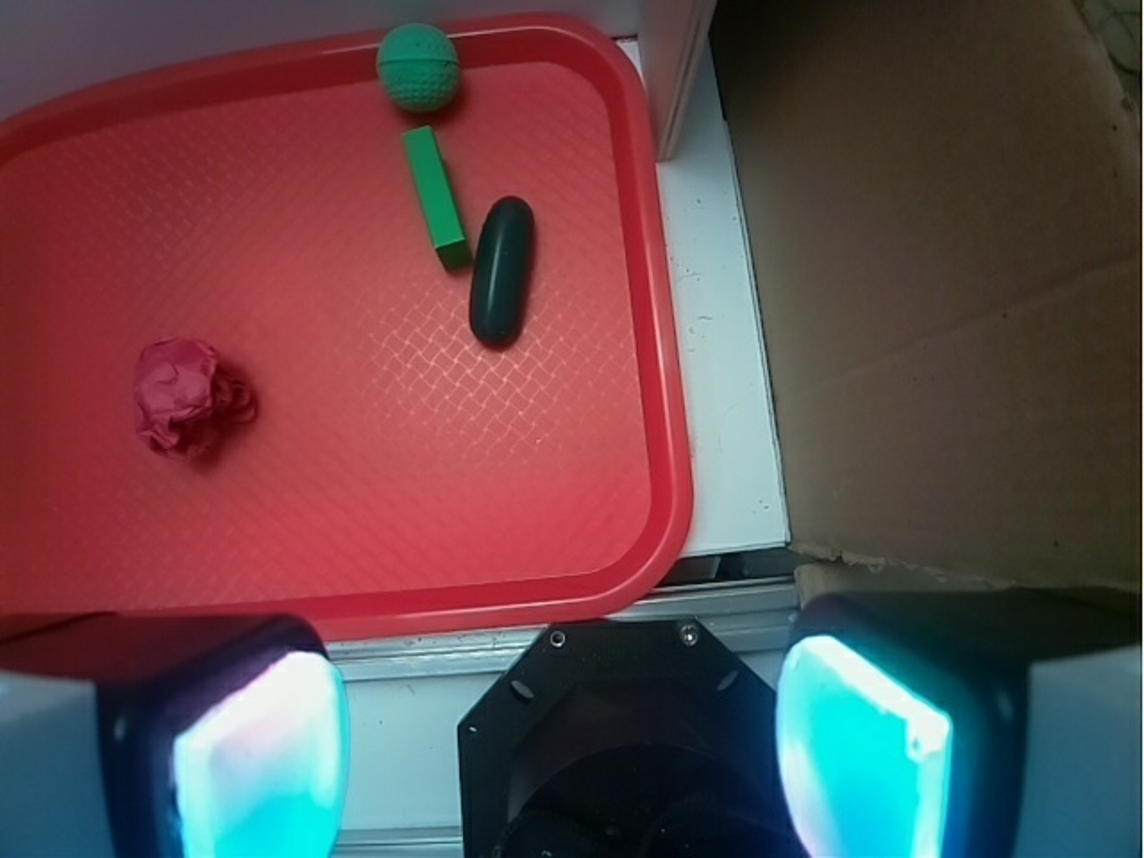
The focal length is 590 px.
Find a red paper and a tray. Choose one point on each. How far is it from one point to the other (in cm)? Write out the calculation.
Red paper: at (183, 399), depth ≈ 26.7 cm
Tray: at (537, 467), depth ≈ 29.3 cm
Gap in the image plane ≈ 16.7 cm
Depth gap = 29.3 - 26.7 = 2.6 cm
Straight-line distance = sqrt(gap in the image plane^2 + depth gap^2) = sqrt(16.7^2 + 2.6^2) = 16.9 cm
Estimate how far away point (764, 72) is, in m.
0.250
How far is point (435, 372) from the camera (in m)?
0.298
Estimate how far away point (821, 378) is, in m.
0.241
